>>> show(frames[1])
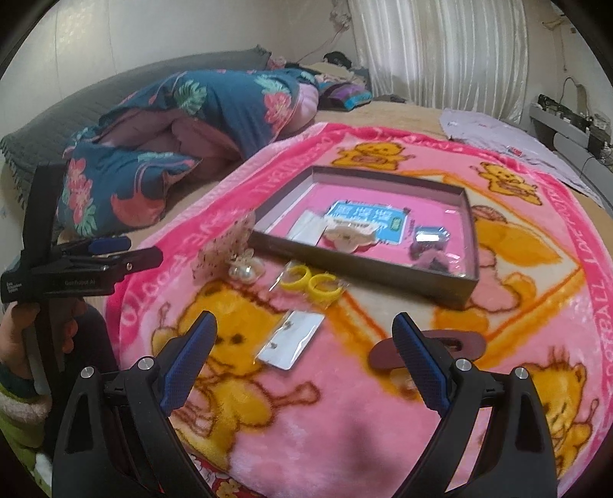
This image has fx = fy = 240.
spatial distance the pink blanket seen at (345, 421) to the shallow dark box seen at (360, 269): 157 millimeters
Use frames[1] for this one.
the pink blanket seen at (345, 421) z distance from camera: 149 millimeters
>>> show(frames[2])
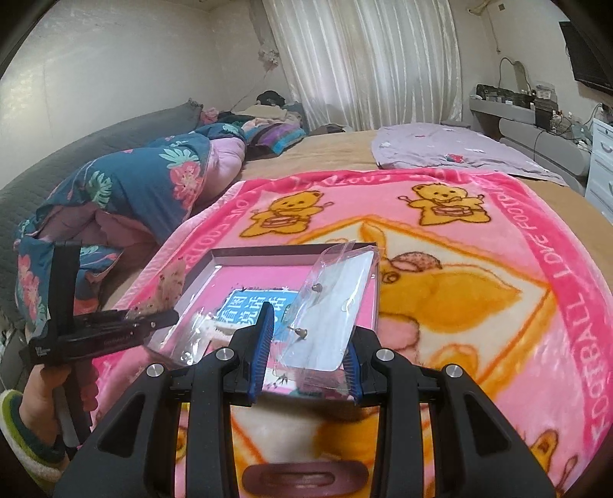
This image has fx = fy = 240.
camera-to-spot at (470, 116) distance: 1912 millimeters
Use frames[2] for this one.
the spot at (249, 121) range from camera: 1790 millimeters
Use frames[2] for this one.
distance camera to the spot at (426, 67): 1697 millimeters
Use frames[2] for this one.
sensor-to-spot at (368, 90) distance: 2046 millimeters
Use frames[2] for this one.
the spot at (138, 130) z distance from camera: 1186 millimeters
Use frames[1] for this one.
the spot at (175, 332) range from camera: 231 millimeters
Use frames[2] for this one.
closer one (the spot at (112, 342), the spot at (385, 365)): The spot at (385, 365)
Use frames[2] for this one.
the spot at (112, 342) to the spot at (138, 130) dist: 1729 millimeters
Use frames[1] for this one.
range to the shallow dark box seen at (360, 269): 252 millimeters
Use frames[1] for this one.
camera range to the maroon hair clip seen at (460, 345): 159 millimeters
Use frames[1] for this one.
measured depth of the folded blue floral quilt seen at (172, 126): 544 millimeters
